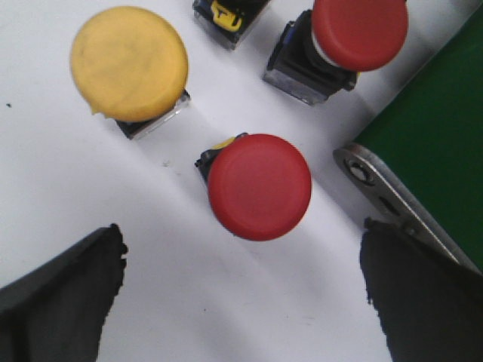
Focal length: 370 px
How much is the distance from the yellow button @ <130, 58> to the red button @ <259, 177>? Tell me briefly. Approximately 5.9 centimeters.
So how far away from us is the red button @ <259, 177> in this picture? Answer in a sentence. The depth is 13.1 centimeters.
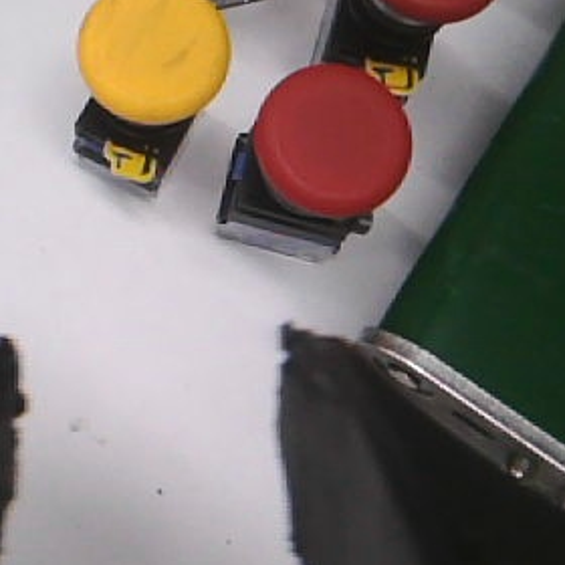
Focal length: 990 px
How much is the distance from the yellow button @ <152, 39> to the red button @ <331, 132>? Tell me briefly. Approximately 4.9 centimeters.
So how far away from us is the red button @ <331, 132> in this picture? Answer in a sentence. The depth is 23.8 centimeters.
